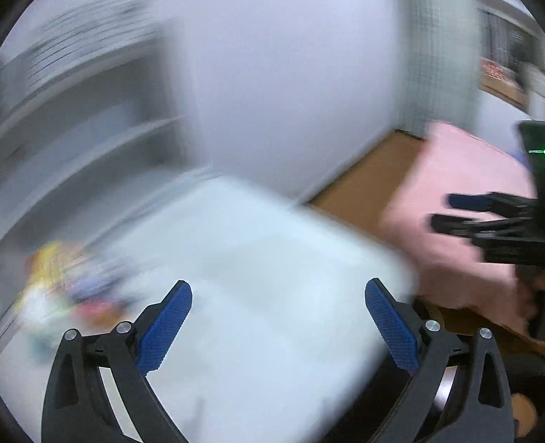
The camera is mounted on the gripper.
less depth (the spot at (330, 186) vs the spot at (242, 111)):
The spot at (242, 111)
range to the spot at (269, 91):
683 mm
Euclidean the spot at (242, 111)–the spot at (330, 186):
982 mm
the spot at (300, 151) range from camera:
989 mm
